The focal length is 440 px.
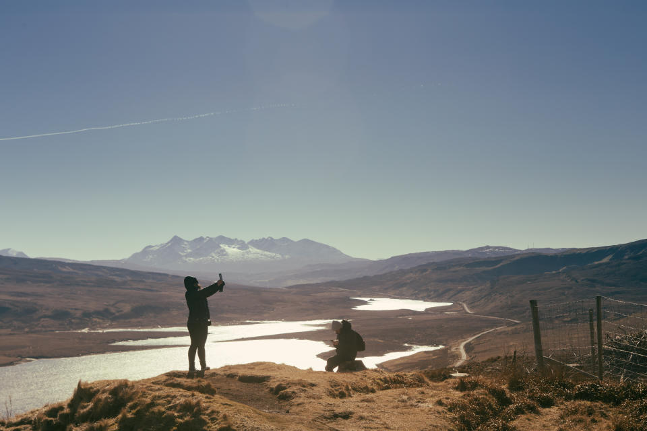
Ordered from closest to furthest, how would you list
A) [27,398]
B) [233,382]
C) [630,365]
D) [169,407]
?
1. [169,407]
2. [233,382]
3. [630,365]
4. [27,398]

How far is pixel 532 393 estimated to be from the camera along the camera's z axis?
10586mm

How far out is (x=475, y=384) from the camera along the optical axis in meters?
11.5

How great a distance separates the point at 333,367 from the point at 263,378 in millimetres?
4753

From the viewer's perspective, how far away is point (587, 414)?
368 inches

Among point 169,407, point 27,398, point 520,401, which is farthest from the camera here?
point 27,398

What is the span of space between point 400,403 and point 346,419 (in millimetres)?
1816

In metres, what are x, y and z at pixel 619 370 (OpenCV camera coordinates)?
(11.48, 6.02, 16.91)

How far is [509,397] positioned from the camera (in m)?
10.5

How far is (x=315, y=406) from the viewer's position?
10188mm

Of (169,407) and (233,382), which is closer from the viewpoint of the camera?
(169,407)

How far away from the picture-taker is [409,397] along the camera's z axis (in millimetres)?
11039

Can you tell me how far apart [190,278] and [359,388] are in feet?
19.8

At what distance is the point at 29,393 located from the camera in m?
76.0

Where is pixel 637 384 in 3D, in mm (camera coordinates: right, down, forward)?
(7338, 3956, 10180)

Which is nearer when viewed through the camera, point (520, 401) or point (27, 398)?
point (520, 401)

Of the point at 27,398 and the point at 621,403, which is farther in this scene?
the point at 27,398

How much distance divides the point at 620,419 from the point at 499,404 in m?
2.36

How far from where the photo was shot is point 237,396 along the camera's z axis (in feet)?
36.6

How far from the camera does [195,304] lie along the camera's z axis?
507 inches

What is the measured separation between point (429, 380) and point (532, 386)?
13.2 feet

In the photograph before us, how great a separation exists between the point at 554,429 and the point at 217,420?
6.81 meters

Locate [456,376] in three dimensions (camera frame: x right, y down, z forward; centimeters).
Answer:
(439, 530, 1438)
